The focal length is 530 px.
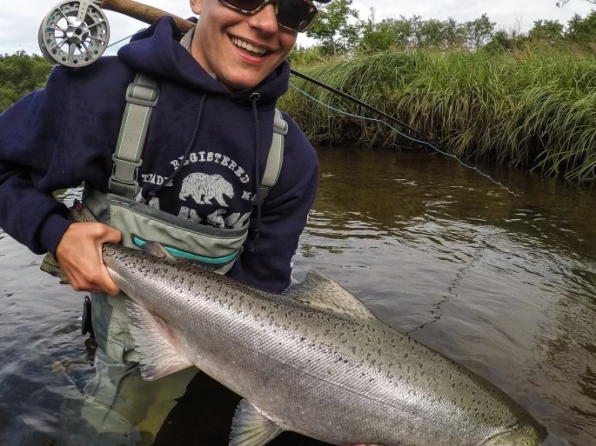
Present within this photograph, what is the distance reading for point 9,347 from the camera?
3808 millimetres

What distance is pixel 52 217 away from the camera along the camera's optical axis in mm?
2512

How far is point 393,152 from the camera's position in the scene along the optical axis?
1323 cm

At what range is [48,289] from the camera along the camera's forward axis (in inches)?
194

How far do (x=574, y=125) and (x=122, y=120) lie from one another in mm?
9108

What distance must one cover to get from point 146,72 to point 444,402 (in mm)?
2014

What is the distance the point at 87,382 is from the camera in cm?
329

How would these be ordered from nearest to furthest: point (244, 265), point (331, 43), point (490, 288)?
point (244, 265) → point (490, 288) → point (331, 43)

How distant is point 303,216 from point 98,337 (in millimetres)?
1314

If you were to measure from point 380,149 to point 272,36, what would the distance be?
11.3 metres

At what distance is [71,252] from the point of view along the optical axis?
8.02 ft

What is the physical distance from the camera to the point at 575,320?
4.26 m

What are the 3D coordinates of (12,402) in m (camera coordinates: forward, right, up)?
(3.19, -1.71, -1.08)

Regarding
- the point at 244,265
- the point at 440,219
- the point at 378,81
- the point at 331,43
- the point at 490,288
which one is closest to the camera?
the point at 244,265

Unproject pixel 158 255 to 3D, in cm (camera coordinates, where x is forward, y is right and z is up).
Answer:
(247, -64, -15)

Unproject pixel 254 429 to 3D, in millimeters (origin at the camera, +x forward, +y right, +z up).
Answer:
(2367, -195, -928)

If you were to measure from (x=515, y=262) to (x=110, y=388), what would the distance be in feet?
14.2

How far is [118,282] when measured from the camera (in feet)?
8.05

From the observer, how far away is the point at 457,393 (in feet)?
7.22

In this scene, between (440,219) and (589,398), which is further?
(440,219)

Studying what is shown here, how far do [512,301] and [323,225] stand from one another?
3.00 metres

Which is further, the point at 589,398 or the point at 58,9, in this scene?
the point at 589,398
